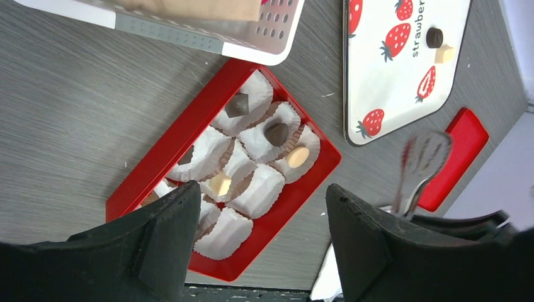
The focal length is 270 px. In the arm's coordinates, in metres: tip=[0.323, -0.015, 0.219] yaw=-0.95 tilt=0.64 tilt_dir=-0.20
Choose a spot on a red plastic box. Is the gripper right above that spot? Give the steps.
Red plastic box: pixel (169, 149)
Going straight down, the gripper lands at: (179, 100)
Gap right in the image ≈ -0.023 m
Gap up in the image ≈ -0.041 m
Image right, in the arm's axes = (cos(yaw), sin(yaw)) = (cos(-0.95), sin(-0.95)) = (0.582, -0.813)
Image up, in the arm's axes = (-sin(yaw), cos(yaw)) = (0.813, 0.582)
Move = gap right * image right + gap up * image up = -0.023 * (0.582, -0.813) + (-0.041) * (0.813, 0.582) = (-0.047, -0.005) m
Target = tip + move = (0.323, -0.015) + (-0.047, -0.005) = (0.276, -0.020) m
Distance to move = sqrt((-0.047)^2 + (-0.005)^2) = 0.047 m
Lined up (within 0.02 m)? 0.047 >= 0.02, so no
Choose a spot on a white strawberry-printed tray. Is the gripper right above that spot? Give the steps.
White strawberry-printed tray: pixel (403, 33)
Going straight down, the gripper lands at: (179, 100)
Gap right in the image ≈ 0.349 m
Gap up in the image ≈ 0.067 m
Image right, in the arm's axes = (cos(yaw), sin(yaw)) = (cos(-0.95), sin(-0.95)) = (0.582, -0.813)
Image up, in the arm's axes = (-sin(yaw), cos(yaw)) = (0.813, 0.582)
Move = gap right * image right + gap up * image up = 0.349 * (0.582, -0.813) + 0.067 * (0.813, 0.582) = (0.258, -0.245) m
Target = tip + move = (0.323, -0.015) + (0.258, -0.245) = (0.581, -0.260) m
Distance to move = sqrt(0.258^2 + (-0.245)^2) = 0.356 m
Lined up (within 0.02 m)? 0.356 >= 0.02, so no
